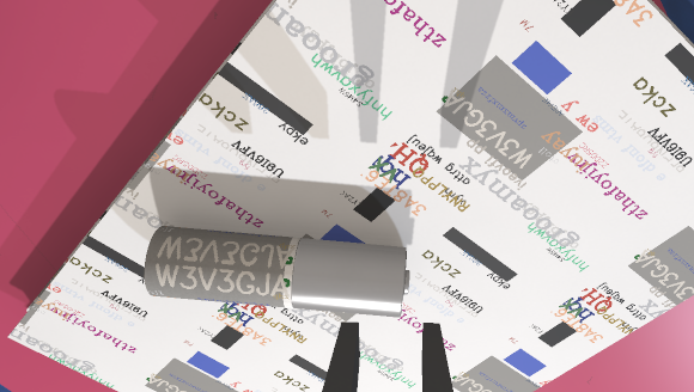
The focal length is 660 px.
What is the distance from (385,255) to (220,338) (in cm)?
7.0

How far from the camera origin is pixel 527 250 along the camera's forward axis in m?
0.174

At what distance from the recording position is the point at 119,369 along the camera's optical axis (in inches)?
8.80

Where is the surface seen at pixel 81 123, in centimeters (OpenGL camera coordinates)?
(-7.0, 1.9, -18.1)

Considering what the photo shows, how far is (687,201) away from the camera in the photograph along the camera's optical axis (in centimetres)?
15.8

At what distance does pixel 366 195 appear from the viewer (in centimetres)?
16.9

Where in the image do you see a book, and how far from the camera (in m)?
[443, 148], 0.158 m

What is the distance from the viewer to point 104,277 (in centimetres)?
19.8

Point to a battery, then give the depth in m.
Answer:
(277, 271), 0.167 m

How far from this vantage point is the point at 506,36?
0.454ft

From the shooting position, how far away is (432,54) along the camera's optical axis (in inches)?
5.63

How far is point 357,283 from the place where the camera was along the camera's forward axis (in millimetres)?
165

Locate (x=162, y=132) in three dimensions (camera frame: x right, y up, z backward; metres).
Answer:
(-0.049, 0.017, -0.180)
